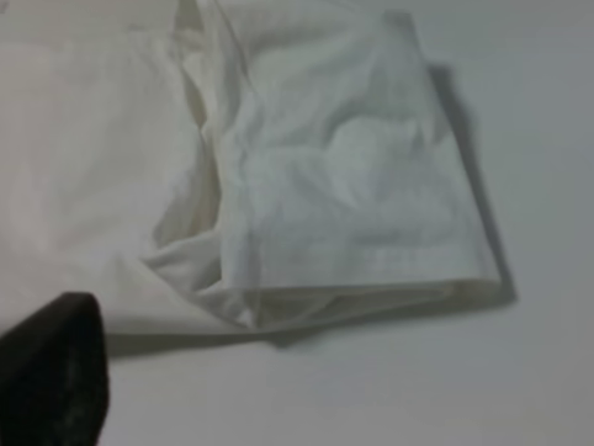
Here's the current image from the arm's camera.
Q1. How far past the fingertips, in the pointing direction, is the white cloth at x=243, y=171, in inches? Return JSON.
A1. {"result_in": 11.6}

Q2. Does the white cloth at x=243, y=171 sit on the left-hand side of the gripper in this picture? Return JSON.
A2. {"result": true}

